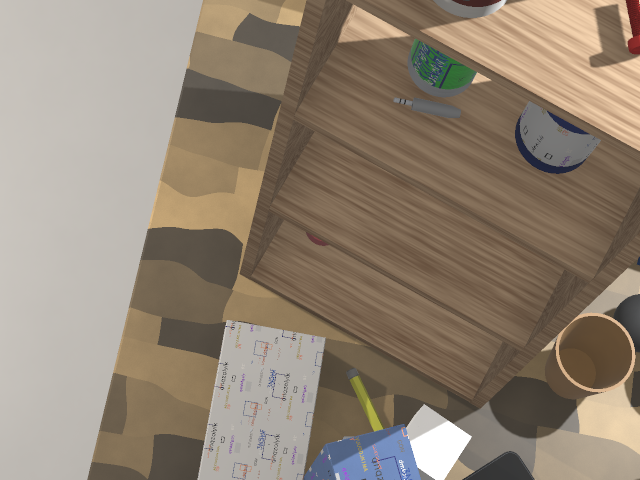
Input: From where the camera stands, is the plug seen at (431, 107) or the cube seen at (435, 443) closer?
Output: The plug.
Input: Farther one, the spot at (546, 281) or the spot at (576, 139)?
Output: The spot at (546, 281).
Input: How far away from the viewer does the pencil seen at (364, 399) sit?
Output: About 1.52 metres.
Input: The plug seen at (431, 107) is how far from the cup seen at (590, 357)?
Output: About 0.50 metres.
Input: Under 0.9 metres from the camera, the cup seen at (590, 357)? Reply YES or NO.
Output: NO.
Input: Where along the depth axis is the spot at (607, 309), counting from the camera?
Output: About 1.58 metres.
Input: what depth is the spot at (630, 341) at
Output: About 1.48 metres.
